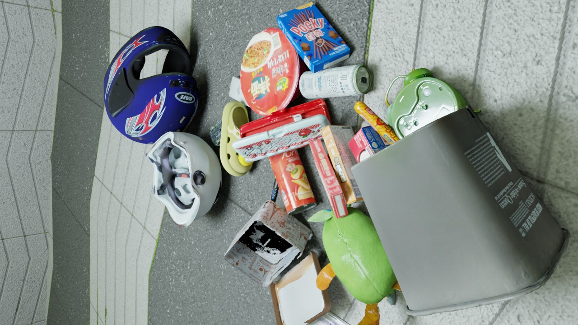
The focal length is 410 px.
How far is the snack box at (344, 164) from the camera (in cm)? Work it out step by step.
Opposite edges: (334, 125), (358, 201)
Actual size ≈ 15.4 cm
Size in the image = √((358 - 334)² + (201 - 125)²) = 80 px
Distance from the camera = focal length × actual size / size in the image = 410 × 15.4 / 80 = 78.9 cm
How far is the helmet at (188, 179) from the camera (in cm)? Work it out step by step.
Opposite edges: (184, 132), (184, 226)
Actual size ≈ 26.4 cm
Size in the image = 226 - 132 = 94 px
Distance from the camera = focal length × actual size / size in the image = 410 × 26.4 / 94 = 115.1 cm
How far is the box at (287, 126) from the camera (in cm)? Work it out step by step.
Opposite edges: (233, 148), (329, 116)
Actual size ≈ 20.8 cm
Size in the image = √((329 - 233)² + (148 - 116)²) = 101 px
Distance from the camera = focal length × actual size / size in the image = 410 × 20.8 / 101 = 84.4 cm
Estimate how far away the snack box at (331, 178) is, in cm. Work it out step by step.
Opposite edges: (314, 140), (343, 216)
Actual size ≈ 16.1 cm
Size in the image = √((343 - 314)² + (216 - 140)²) = 81 px
Distance from the camera = focal length × actual size / size in the image = 410 × 16.1 / 81 = 81.5 cm
